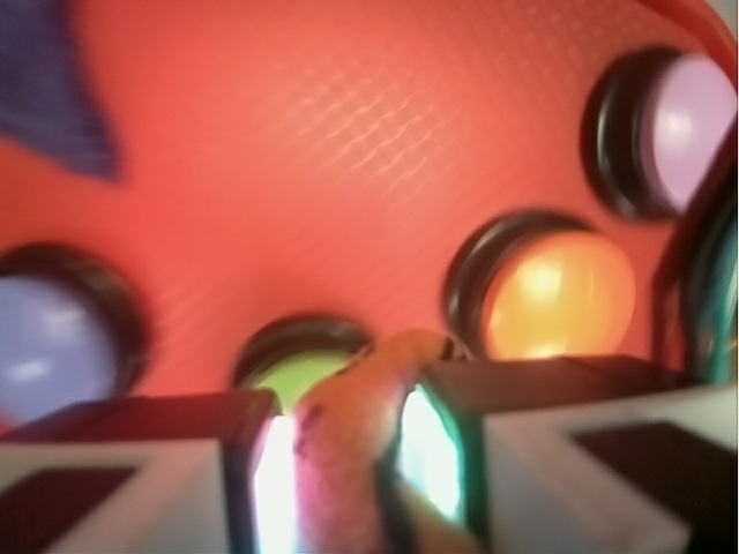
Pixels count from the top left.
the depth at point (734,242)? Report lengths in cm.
17.5 cm.
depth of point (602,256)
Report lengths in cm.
14.8 cm.
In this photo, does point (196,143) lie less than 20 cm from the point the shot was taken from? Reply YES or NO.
YES.
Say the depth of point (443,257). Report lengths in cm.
17.8 cm.
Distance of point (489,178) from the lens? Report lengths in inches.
6.7 in.
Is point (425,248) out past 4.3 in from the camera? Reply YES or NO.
YES.
